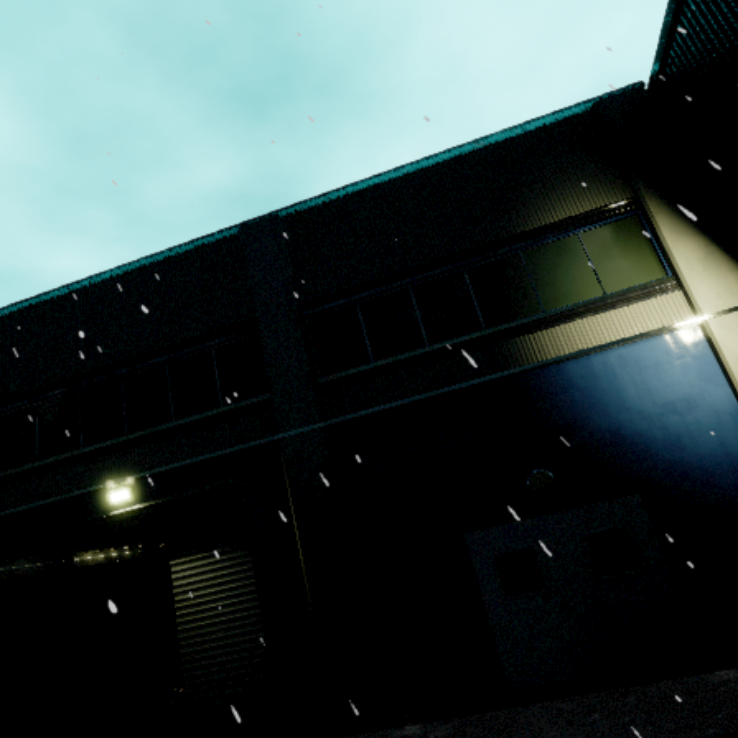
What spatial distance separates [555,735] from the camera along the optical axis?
7.34 m

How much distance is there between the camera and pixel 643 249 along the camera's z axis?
10.4m

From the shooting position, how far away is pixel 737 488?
9080 mm

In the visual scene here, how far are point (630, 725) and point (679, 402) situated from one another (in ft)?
16.6

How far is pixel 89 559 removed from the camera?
7.96 meters

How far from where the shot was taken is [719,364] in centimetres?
957

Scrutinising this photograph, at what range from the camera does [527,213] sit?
10.9m

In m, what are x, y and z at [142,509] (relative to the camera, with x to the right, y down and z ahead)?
(-4.94, 3.00, 11.20)

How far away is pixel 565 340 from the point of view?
10.1 m

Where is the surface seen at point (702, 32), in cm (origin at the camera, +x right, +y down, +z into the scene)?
(559, -573, 909)

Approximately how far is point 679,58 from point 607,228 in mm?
3201

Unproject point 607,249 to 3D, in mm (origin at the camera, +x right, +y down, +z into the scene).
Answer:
(4580, -2374, 10532)

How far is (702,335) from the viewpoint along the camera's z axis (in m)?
9.74

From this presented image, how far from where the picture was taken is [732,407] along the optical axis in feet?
30.8

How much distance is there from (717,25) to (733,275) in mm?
4099

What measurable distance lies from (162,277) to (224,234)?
6.01 ft
